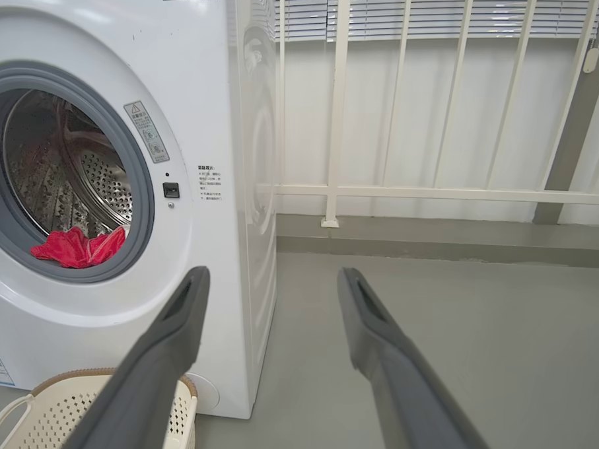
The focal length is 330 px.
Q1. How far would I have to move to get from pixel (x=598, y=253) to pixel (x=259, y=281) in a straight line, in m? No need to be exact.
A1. roughly 1.33 m

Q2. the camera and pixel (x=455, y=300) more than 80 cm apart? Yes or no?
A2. yes

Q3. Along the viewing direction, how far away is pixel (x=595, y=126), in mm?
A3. About 1357 mm.

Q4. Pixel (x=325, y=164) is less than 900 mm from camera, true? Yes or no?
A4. no

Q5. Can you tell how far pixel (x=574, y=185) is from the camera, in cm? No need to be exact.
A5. That's 144 cm.

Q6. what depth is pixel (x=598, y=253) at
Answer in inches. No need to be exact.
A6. Roughly 50 in.

